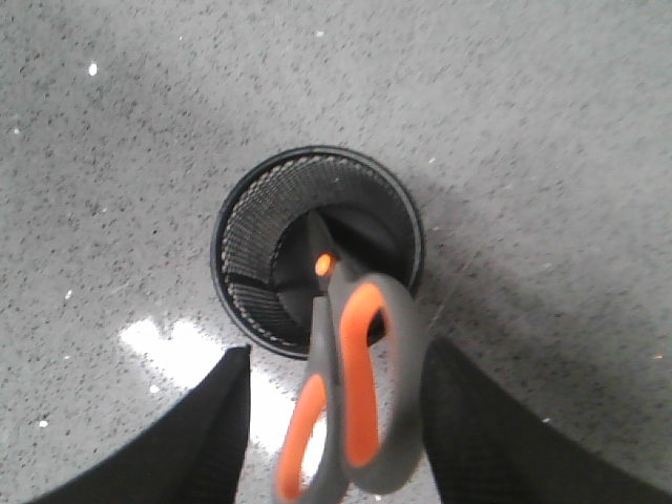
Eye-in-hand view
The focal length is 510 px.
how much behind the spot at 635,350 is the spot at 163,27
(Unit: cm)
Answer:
5.6 centimeters farther.
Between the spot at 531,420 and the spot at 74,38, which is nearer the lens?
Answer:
The spot at 531,420, it seems.
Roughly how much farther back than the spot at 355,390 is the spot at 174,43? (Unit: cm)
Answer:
Estimated 19.1 centimeters.
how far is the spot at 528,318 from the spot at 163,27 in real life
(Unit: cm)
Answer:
Roughly 29.2 centimeters in a straight line.
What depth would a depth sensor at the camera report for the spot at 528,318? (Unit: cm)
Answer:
Roughly 29.1 centimeters from the viewpoint.
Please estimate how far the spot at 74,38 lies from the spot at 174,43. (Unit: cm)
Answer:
Approximately 6.9 centimeters.
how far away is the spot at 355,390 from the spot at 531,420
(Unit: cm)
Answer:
Approximately 7.1 centimeters.
